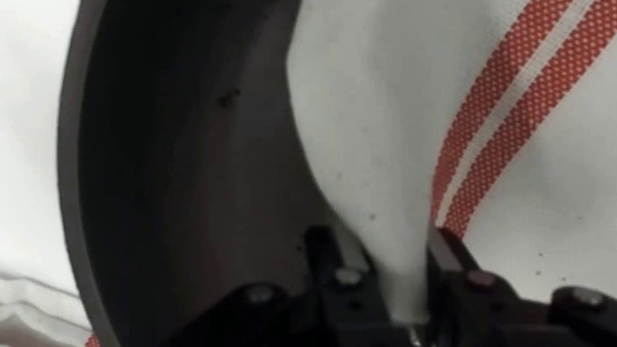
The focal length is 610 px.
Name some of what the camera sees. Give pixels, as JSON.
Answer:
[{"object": "cloth", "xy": [612, 101]}]

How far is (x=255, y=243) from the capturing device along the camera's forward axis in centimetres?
25.3

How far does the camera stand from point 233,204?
247mm

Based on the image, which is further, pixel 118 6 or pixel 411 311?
pixel 118 6

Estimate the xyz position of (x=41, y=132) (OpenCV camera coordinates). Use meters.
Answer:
(-0.114, -0.017, 0.252)

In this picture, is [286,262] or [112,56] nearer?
[112,56]

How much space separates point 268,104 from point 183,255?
0.237 ft

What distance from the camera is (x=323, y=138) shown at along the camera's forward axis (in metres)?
0.150

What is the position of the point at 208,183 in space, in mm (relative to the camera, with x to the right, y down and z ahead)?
(-40, 4, 243)

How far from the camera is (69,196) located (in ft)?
0.668

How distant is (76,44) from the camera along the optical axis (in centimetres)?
18.0

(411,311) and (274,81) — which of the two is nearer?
(411,311)

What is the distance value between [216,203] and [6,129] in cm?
9.8

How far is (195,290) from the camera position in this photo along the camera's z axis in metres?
0.254

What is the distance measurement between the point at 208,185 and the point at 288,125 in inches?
1.62

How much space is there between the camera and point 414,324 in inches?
5.71

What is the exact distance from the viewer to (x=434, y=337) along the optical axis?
142mm

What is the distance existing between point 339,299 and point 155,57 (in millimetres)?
123
